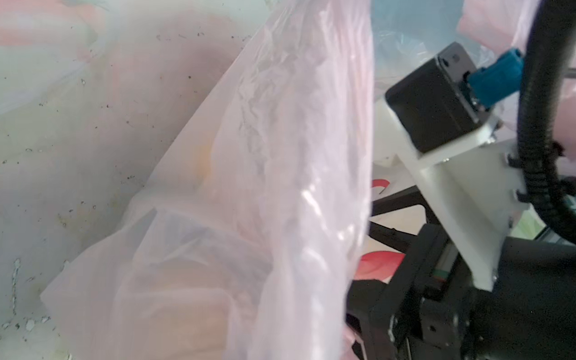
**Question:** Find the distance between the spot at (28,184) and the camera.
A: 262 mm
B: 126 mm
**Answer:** A

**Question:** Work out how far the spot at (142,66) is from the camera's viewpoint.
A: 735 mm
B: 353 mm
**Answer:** B

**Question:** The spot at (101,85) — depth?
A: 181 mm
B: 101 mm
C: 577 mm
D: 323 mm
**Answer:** D

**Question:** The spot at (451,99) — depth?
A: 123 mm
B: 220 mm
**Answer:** A

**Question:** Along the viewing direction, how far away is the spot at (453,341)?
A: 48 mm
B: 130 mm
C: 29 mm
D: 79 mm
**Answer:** B

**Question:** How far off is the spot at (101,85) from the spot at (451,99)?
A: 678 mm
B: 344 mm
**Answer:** B

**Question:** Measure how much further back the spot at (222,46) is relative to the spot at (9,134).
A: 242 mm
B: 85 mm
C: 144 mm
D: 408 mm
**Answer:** C

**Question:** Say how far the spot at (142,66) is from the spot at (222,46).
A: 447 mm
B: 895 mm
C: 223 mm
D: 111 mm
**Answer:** D

